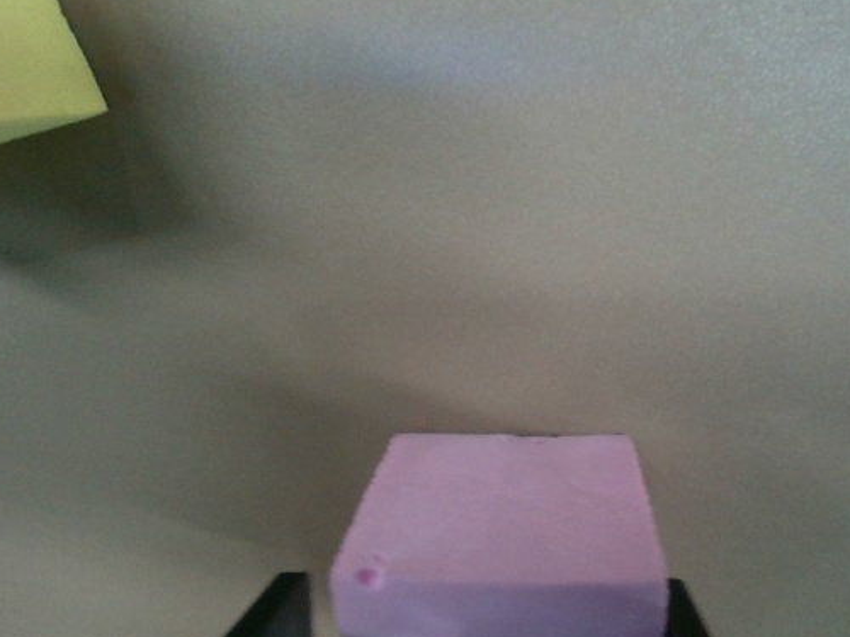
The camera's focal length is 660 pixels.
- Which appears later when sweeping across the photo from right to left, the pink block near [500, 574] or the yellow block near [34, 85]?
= the yellow block
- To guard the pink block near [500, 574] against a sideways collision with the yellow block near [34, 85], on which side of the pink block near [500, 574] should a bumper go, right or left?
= left
